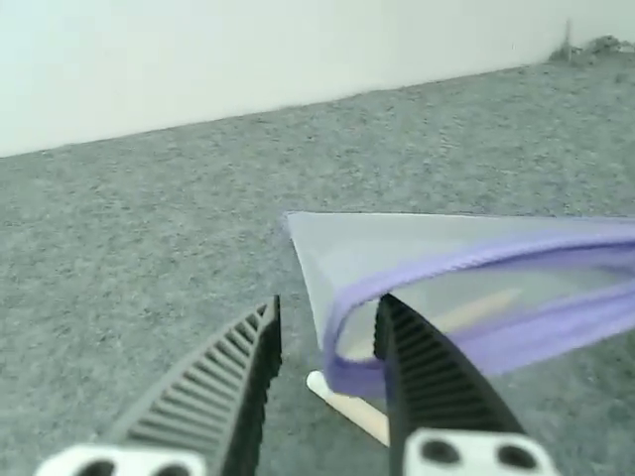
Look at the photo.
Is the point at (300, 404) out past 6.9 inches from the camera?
yes
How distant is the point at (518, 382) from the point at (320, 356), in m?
Somewhere around 0.113 meters.
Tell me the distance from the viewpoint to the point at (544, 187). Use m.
I'd say 0.391 meters.
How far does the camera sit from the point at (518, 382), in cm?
About 25.6 centimeters.
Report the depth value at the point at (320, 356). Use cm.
Around 26.1 centimeters.
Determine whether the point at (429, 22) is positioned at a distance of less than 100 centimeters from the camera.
yes
